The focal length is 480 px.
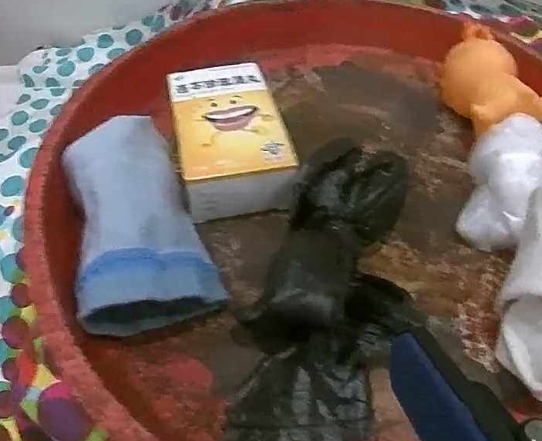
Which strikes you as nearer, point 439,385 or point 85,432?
point 439,385

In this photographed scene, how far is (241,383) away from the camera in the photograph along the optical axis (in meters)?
0.157

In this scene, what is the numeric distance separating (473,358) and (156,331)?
0.132 m

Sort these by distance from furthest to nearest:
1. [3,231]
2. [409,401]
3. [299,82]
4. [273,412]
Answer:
[3,231] → [299,82] → [273,412] → [409,401]

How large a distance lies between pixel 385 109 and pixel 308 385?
18.3 cm

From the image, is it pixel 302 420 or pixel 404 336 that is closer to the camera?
pixel 404 336

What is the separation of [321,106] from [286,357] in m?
0.169

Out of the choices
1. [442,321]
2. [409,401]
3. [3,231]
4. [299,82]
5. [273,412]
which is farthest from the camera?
[3,231]

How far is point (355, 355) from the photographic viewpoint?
17.0 cm

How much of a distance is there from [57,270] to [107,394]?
0.195 ft

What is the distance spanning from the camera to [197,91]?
0.788 feet

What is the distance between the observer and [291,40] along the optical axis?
1.048ft

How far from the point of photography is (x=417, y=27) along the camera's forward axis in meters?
0.310

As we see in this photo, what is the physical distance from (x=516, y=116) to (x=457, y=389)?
18.1 centimetres

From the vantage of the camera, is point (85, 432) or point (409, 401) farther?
point (85, 432)

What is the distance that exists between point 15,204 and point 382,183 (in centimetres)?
30.2

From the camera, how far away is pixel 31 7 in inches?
22.78

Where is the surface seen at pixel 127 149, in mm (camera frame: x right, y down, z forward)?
(-60, -30, 190)

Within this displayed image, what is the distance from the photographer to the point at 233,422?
149 millimetres

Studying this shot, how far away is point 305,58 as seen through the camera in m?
0.318

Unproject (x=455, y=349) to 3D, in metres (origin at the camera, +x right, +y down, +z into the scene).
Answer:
(0.078, 0.054, 0.183)

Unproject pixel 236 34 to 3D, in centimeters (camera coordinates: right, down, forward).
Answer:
(-2.1, -12.5, 30.2)

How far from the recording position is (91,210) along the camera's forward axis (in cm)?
17.7
